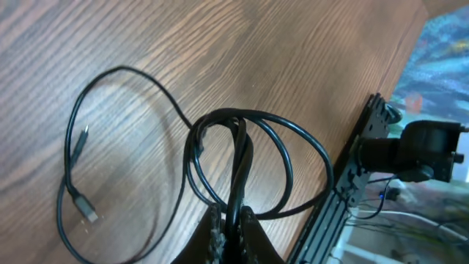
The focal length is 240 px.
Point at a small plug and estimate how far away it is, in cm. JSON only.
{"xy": [85, 207], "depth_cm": 26.4}
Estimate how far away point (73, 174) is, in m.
0.261
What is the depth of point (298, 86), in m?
0.427
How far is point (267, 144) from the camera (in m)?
0.386
